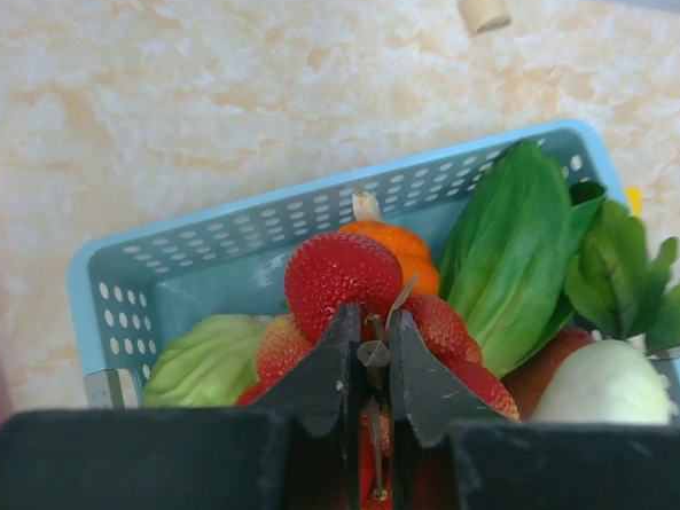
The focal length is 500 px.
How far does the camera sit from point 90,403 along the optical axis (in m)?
0.244

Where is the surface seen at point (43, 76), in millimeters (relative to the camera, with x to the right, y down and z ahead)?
(-215, -130, 373)

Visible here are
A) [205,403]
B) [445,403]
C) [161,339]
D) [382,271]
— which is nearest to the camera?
[445,403]

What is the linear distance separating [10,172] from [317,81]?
0.732ft

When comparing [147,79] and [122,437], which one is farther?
[147,79]

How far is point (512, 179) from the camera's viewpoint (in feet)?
0.876

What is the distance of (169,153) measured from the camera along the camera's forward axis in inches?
14.19

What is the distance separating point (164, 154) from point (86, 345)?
0.161 meters

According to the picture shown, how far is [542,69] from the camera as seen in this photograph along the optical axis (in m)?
0.377

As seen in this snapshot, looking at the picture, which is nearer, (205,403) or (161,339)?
(205,403)

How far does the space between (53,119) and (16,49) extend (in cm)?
6.5

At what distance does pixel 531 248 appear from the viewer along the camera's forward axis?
25.3cm

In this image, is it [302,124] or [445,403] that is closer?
[445,403]

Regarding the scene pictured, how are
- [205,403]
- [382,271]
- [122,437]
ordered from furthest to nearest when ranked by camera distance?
[205,403] → [382,271] → [122,437]

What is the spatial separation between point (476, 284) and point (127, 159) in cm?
25.6

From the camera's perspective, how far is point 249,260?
33.9cm

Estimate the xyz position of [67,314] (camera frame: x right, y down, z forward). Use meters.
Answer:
(-0.178, 0.039, 0.335)

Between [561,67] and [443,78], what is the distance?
3.78 inches

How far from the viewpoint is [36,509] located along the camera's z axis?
0.031 m

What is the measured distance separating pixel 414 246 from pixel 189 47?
9.66 inches

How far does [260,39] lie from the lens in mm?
381

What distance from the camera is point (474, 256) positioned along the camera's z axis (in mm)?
268

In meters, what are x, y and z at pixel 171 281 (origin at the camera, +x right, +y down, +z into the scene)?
(-0.111, 0.017, 0.335)
